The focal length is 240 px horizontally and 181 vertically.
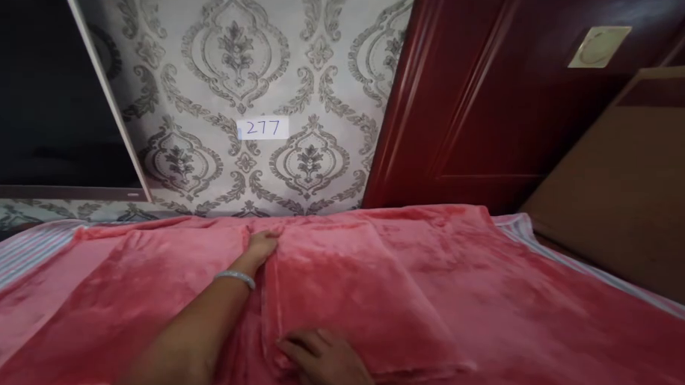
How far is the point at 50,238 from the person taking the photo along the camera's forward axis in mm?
460

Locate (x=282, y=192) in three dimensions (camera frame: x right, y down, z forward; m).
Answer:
(-0.180, 0.000, 0.700)

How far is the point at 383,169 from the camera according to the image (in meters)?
0.723

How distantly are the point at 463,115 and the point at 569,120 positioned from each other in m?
0.253

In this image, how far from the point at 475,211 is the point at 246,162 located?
28.58 inches

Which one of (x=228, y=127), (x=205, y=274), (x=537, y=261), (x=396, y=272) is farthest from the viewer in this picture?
(x=537, y=261)

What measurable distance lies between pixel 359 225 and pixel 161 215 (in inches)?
23.78

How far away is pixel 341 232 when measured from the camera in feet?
1.931

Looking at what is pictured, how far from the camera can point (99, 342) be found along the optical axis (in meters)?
0.259

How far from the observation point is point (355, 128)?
0.651 m

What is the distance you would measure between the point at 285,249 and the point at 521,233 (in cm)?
72.9

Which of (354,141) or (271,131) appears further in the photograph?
(354,141)

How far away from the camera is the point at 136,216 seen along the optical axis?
2.015 feet

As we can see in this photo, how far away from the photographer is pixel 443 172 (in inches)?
30.63

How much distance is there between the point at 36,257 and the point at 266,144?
0.654 m

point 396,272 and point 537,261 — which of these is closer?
point 396,272

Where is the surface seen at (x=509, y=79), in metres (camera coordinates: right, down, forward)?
(0.345, -0.320, 0.646)

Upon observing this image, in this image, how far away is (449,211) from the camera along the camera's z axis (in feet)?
2.747

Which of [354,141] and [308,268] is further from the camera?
[354,141]

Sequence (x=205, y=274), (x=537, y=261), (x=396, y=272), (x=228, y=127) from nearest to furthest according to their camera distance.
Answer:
(x=205, y=274), (x=396, y=272), (x=228, y=127), (x=537, y=261)

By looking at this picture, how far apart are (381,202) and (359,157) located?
0.683 ft

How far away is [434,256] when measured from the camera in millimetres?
631

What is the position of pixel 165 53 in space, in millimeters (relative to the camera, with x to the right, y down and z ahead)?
(-359, -376, 431)
